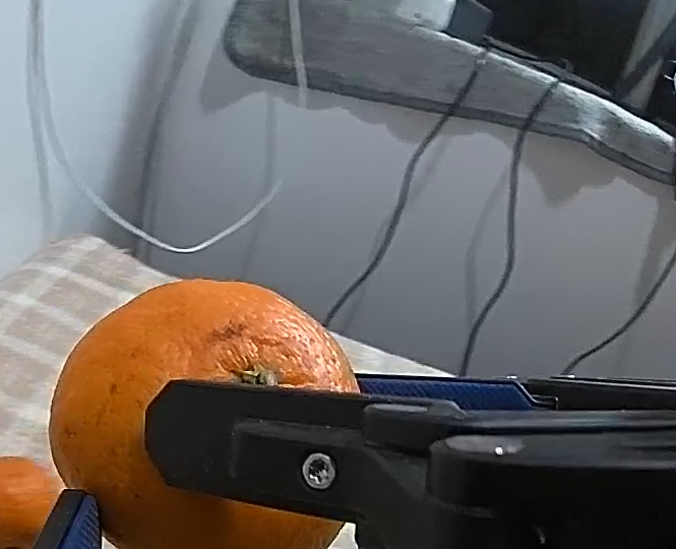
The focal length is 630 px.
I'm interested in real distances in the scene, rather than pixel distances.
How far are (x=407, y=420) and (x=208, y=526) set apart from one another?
0.055 m

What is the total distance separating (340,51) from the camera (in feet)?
1.621

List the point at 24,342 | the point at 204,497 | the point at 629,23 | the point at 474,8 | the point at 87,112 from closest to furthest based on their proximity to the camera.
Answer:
the point at 204,497
the point at 24,342
the point at 87,112
the point at 474,8
the point at 629,23

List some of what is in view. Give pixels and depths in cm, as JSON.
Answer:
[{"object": "small orange fruit", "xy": [7, 506], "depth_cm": 17.7}]

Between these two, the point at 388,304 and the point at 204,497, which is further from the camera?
the point at 388,304

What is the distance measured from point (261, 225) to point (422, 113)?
179 millimetres

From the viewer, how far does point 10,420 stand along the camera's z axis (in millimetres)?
244

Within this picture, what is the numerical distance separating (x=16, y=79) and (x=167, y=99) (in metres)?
0.251

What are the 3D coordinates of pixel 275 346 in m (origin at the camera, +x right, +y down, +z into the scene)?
(-0.012, 0.014, 0.124)

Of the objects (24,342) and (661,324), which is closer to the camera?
(24,342)

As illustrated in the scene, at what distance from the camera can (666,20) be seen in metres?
1.123

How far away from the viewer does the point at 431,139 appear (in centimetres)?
52.4

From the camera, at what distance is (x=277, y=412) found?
0.286ft

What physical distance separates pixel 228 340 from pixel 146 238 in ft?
1.586

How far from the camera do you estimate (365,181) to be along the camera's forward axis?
54.7 centimetres

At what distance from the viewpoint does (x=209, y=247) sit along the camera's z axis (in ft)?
1.918

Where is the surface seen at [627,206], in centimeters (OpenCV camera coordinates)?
(26.8, -6.6, 52.9)

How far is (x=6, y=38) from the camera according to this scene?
0.259m
